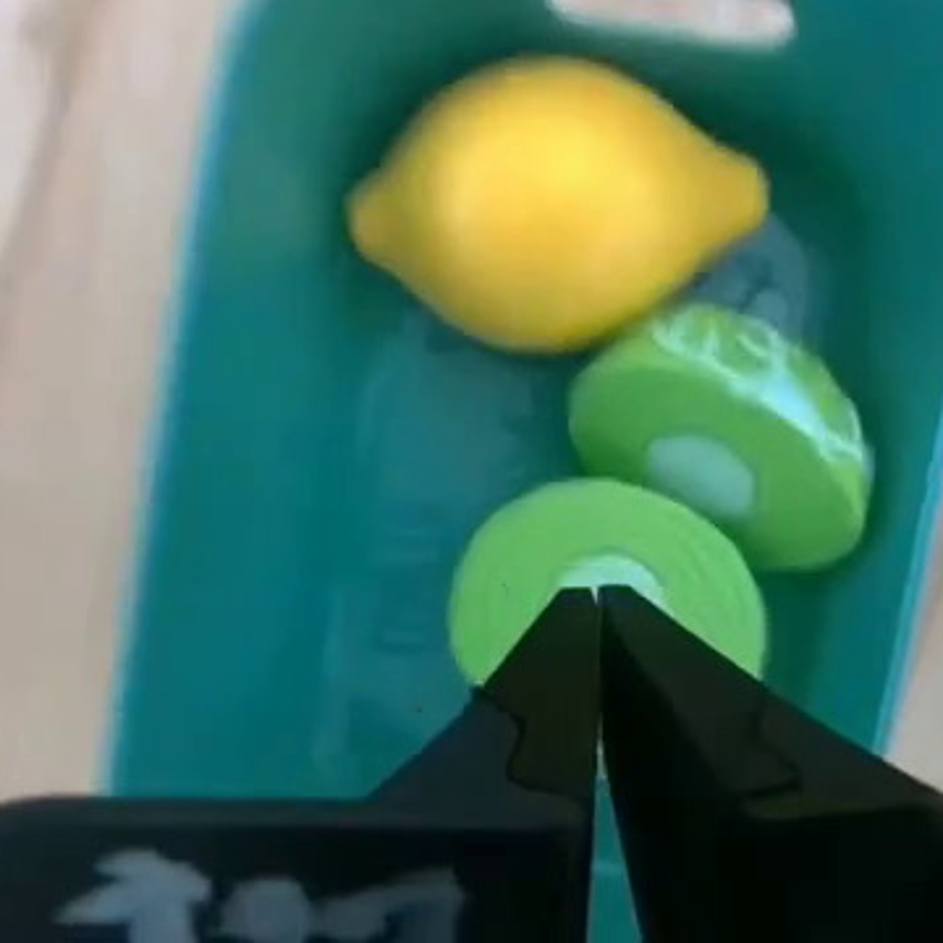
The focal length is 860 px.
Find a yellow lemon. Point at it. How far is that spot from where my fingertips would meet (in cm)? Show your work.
Where the fingertips would meet: at (595, 622), depth: about 10.9 cm
Yellow lemon: at (551, 197), depth: about 11.7 cm
Forward = object depth - fingertip depth = 11.7 - 10.9 = 0.8 cm
Right of the fingertips: about -0.5 cm
Down from the fingertips: about -5.7 cm
Distance = sqrt(forward^2 + right^2 + down^2) = sqrt(0.8^2 + (-0.5)^2 + (-5.7)^2) = 5.8 cm
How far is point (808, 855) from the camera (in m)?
0.05
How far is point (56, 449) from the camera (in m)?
0.17
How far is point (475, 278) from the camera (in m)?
0.12
